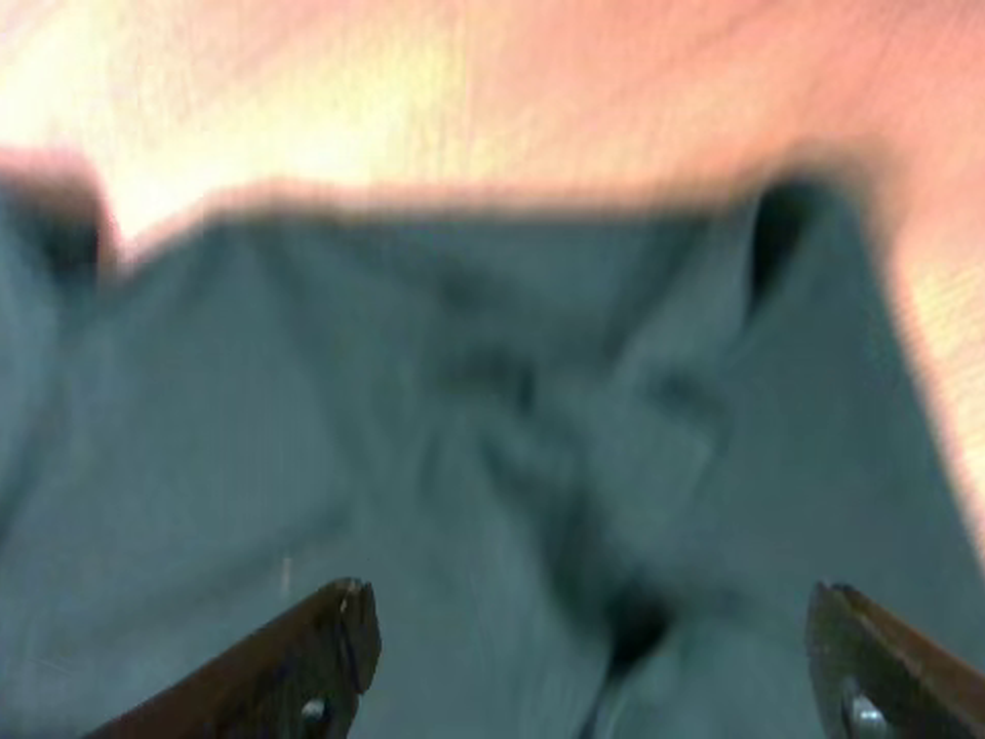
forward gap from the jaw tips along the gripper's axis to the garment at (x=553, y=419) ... 7.1 in
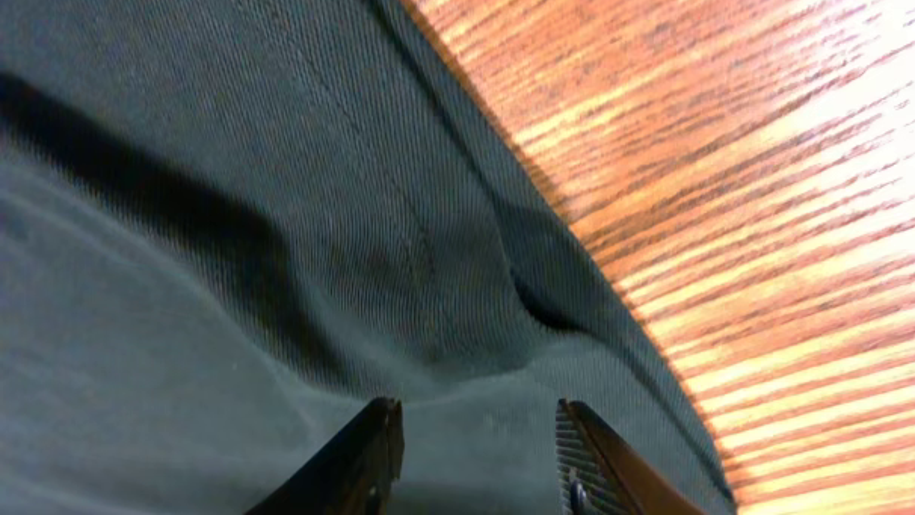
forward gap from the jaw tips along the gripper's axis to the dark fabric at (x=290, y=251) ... 1.0 in
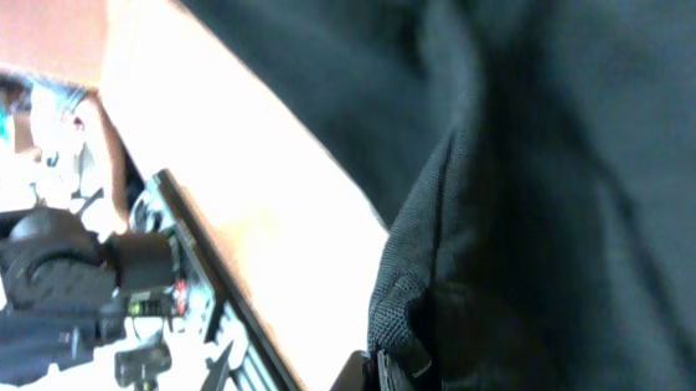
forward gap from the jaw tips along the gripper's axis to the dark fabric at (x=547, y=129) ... 4.0 in
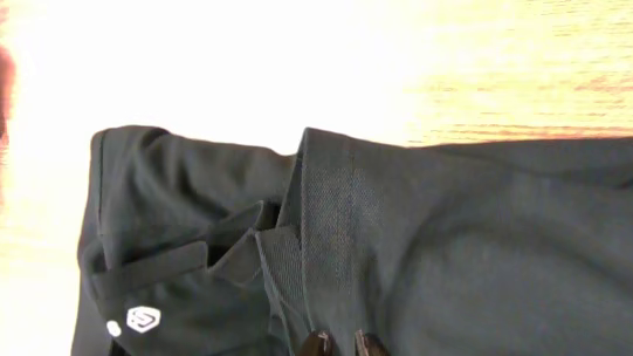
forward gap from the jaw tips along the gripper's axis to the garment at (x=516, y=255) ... 3.2 in
